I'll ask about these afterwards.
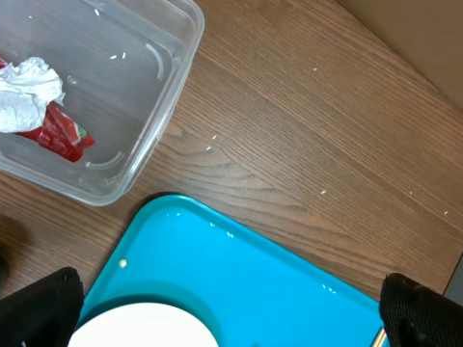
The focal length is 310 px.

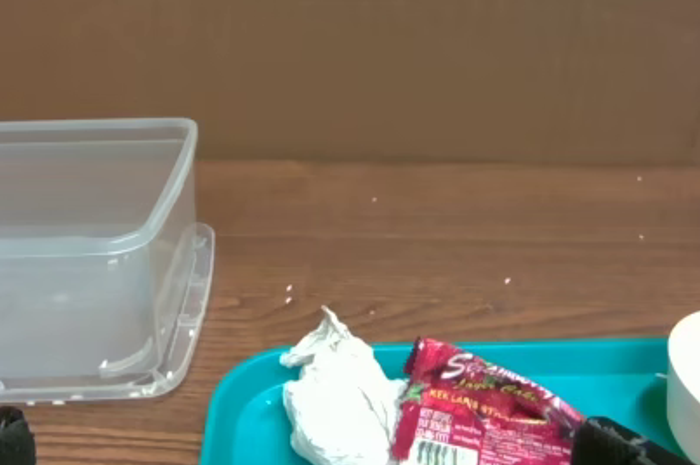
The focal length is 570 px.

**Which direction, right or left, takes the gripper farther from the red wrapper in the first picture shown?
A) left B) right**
B

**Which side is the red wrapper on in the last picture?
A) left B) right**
B

